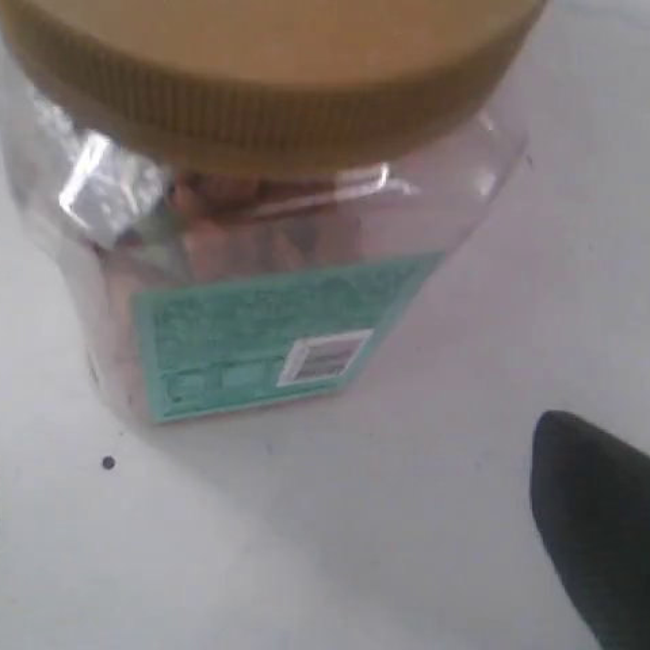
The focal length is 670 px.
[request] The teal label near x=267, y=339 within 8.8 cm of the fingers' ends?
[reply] yes
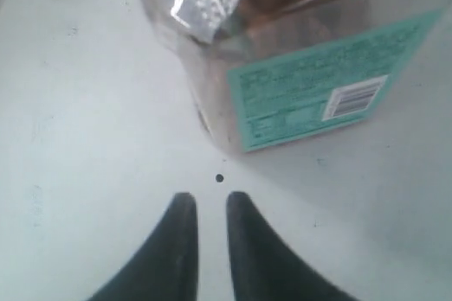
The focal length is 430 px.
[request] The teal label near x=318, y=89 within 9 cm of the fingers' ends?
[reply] yes
